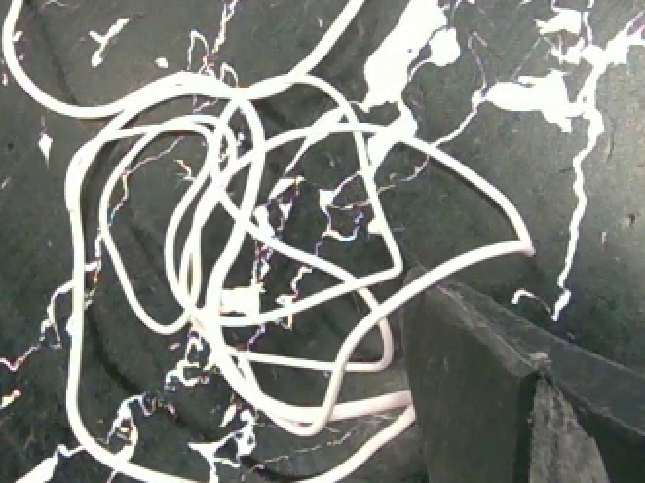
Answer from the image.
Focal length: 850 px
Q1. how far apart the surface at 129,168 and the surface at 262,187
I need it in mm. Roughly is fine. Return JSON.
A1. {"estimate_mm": 39}

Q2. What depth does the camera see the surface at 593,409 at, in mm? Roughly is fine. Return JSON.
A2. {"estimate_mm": 89}

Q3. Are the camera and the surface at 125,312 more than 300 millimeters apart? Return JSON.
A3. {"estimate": false}

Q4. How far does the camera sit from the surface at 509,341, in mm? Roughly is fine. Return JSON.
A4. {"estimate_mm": 111}

